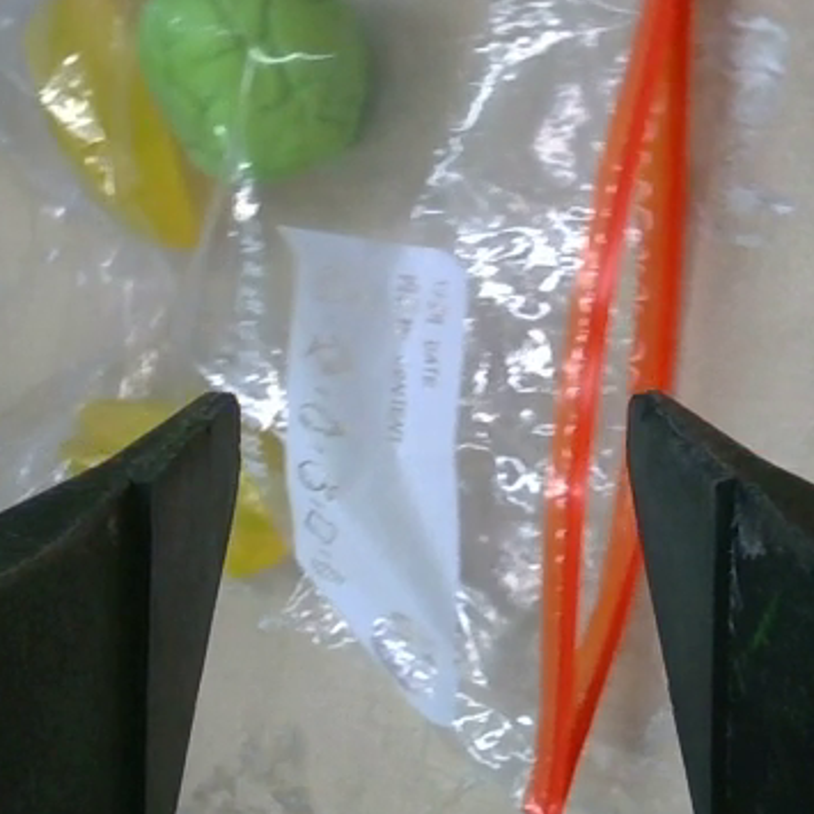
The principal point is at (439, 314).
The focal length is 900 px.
Q: Give the coordinates of the orange zip strip relative to where the fingertips meet when the gripper is closed, in millimeters, camera axes x right, y down, z forward.
A: (54, -64, 75)
